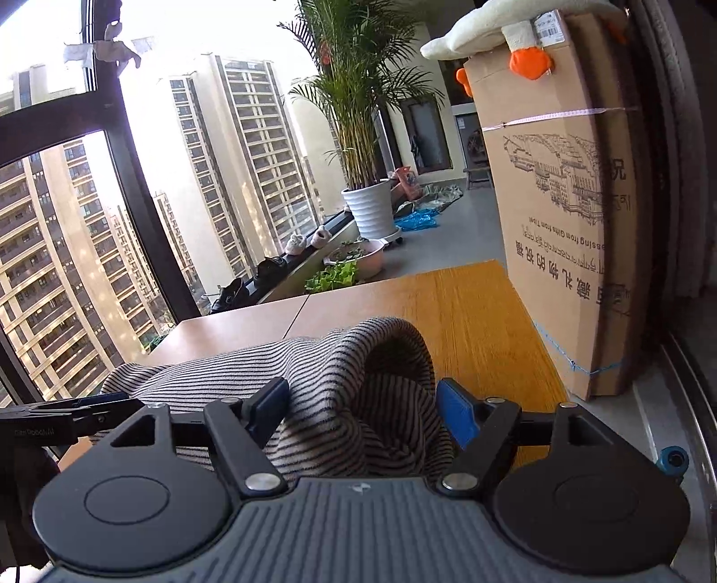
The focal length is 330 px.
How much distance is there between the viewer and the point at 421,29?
273.3cm

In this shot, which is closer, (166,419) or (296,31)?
(166,419)

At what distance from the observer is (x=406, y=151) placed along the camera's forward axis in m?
3.715

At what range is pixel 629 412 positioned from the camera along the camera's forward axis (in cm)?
61.7

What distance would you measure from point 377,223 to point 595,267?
1663 millimetres

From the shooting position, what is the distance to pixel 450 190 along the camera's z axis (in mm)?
3305

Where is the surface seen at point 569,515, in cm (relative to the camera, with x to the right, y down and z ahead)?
(3.5, 3.6, 4.0)

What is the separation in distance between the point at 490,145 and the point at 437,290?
0.696 meters

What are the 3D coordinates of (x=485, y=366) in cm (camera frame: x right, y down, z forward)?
(9.9, 4.9, 25.2)

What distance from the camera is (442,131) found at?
3.482 meters

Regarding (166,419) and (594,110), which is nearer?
(166,419)

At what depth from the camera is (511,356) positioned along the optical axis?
9.94 inches

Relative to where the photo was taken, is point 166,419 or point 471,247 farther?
point 471,247

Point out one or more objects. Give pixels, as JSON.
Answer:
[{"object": "garment", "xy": [359, 390]}]

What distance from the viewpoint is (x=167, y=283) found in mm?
1061

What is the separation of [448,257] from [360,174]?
30.88 inches

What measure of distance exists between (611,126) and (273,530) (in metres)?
0.695

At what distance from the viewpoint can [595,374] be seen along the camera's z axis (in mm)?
668
